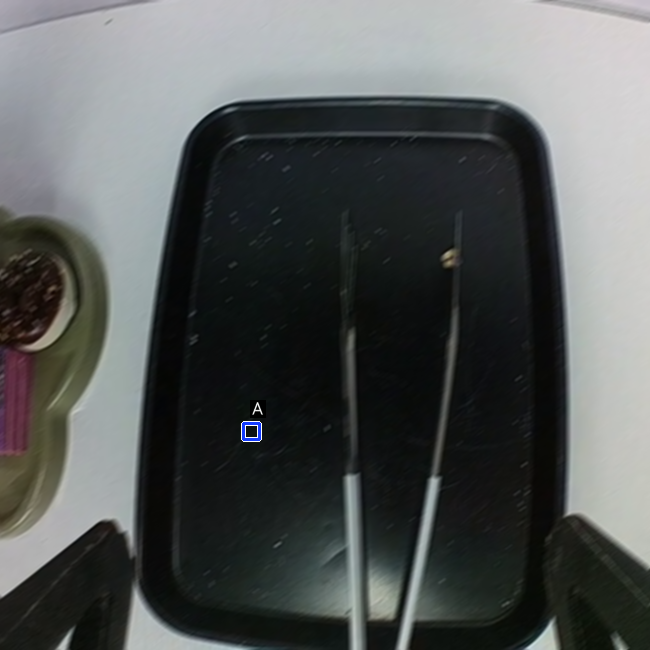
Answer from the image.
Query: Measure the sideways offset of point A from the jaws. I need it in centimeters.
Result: Left 5 centimeters.
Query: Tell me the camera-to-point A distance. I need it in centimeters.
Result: Roughly 29 centimeters.
